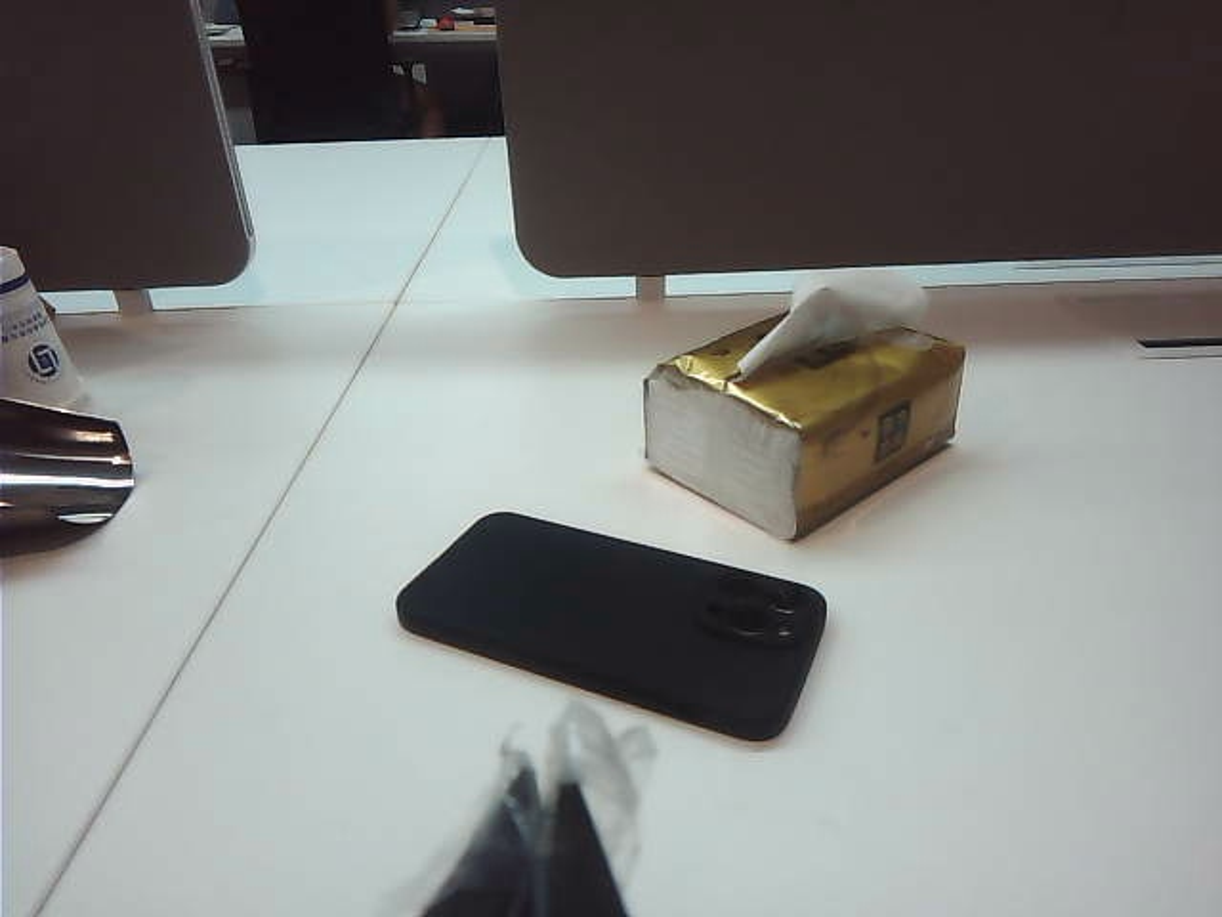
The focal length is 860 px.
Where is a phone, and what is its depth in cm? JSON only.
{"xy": [707, 644], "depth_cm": 32.1}
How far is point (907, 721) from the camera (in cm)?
29.9
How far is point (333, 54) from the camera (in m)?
2.953
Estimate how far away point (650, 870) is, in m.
0.253
